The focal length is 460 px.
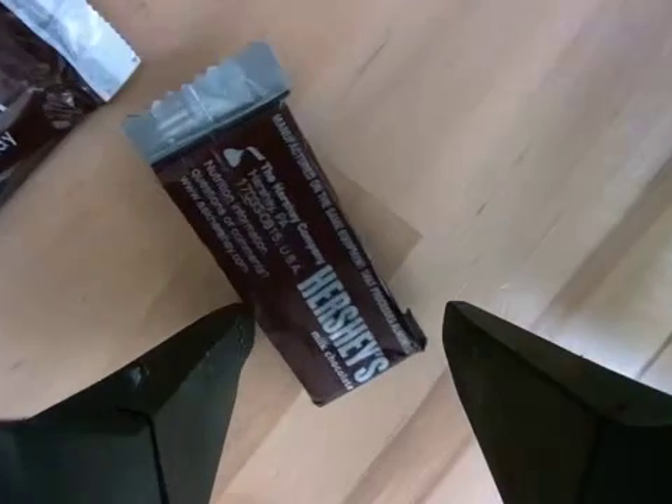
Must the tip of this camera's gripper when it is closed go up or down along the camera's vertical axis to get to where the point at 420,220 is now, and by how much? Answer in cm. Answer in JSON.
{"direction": "up", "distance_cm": 2.6}

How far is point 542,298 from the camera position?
125 millimetres

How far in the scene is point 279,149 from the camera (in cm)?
8.7

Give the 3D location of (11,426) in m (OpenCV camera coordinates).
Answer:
(-0.025, 0.014, 0.034)

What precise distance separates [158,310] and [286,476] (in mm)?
58

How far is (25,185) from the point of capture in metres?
0.086

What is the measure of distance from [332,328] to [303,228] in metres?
0.024

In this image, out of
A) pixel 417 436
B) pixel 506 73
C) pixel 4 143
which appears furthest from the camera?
pixel 417 436

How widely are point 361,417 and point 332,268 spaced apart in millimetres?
48

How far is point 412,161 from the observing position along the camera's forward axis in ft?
0.343

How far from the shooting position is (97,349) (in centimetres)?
9.9

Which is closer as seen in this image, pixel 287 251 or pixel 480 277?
pixel 287 251

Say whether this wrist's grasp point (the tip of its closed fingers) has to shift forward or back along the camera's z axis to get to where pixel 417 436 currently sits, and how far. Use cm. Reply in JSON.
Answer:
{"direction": "forward", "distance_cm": 1.9}

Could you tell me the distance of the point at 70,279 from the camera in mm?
93

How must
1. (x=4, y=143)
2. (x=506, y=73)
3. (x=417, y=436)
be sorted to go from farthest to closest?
(x=417, y=436) > (x=506, y=73) > (x=4, y=143)

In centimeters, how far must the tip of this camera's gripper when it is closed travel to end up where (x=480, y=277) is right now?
3.5

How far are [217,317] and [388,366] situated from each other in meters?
0.042

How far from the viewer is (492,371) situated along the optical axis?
0.286 ft

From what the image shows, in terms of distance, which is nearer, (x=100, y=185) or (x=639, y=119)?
(x=100, y=185)

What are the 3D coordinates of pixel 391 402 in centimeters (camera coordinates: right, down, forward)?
(1.5, 4.0, 12.3)

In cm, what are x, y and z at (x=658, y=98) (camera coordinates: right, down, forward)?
(8.0, -3.8, 11.6)

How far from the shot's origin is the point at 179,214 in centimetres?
9.5

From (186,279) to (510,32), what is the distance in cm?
9.0

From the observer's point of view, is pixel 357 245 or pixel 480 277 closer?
pixel 357 245

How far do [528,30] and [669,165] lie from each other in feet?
0.183

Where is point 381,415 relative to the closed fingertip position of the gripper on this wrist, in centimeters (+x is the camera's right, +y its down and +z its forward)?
(0.7, 2.6, 1.4)

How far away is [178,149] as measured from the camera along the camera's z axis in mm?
84
